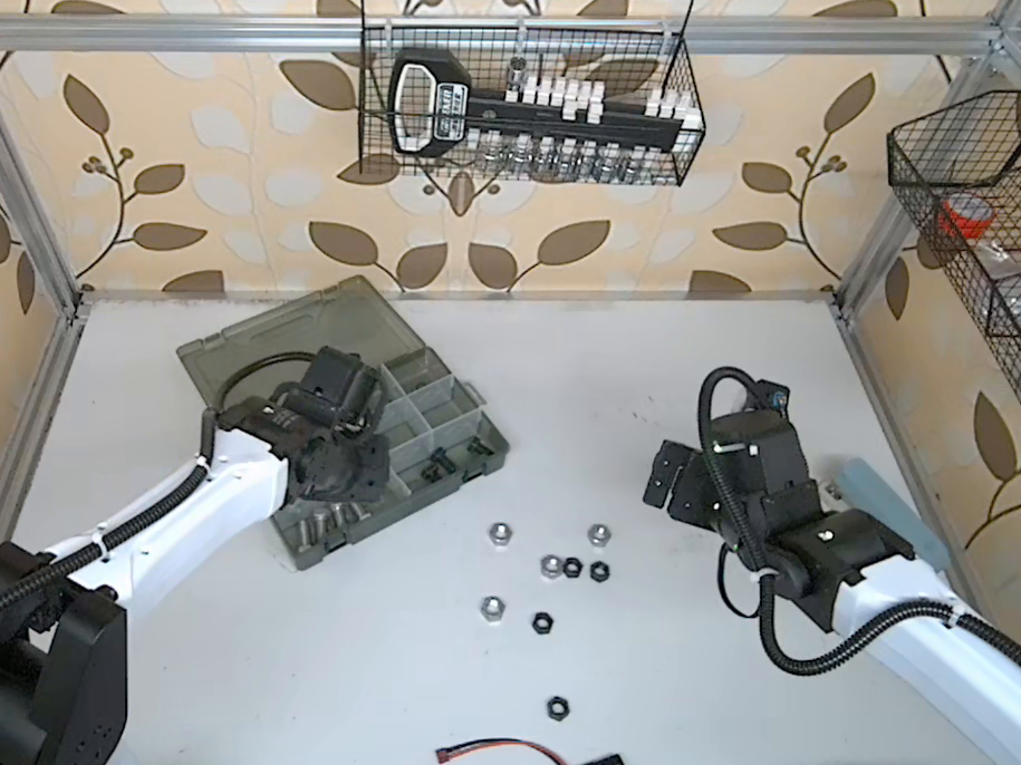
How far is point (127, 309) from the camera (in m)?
1.23
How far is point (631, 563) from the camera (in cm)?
95.1
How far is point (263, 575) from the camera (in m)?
0.95
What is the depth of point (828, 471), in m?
1.02
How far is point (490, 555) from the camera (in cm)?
96.7
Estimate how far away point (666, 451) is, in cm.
77.2
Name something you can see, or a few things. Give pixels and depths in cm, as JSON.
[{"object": "red black wire lead", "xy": [443, 754], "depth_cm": 82.2}, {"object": "red item in basket", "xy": [964, 214], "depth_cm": 88.9}, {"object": "socket set with ratchet", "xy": [530, 124], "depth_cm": 85.4}]
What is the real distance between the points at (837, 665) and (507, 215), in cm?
76.3
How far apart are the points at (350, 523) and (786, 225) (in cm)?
74.3
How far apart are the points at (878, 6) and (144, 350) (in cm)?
101.2
